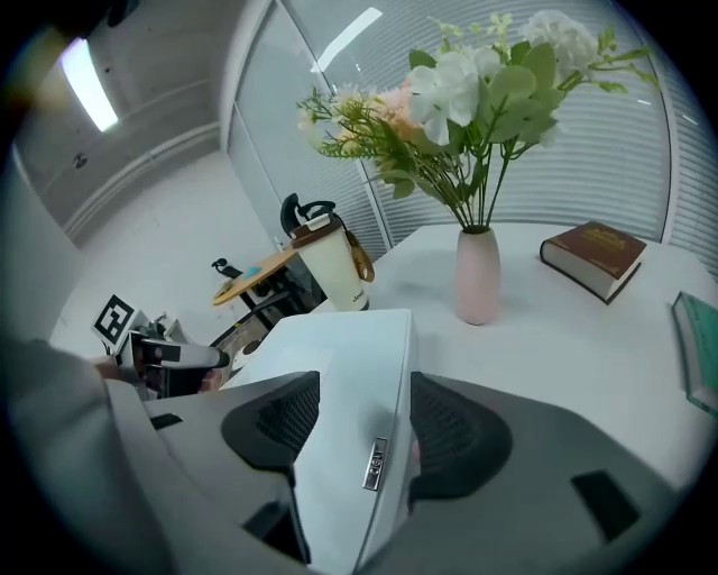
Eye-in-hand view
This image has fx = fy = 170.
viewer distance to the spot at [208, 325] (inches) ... 83
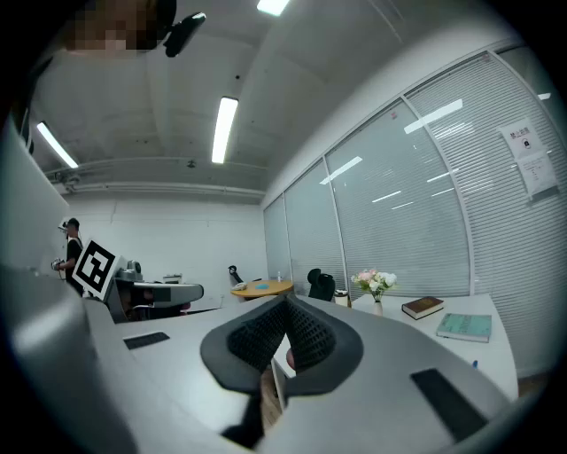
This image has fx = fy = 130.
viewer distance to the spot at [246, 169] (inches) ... 130
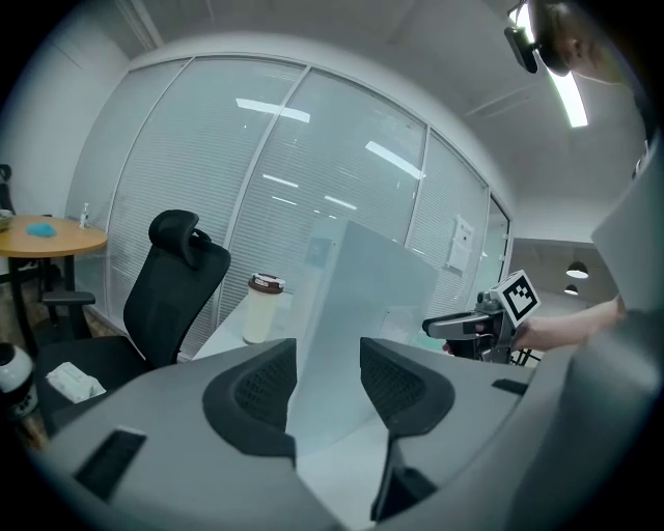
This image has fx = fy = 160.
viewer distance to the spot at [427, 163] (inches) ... 42
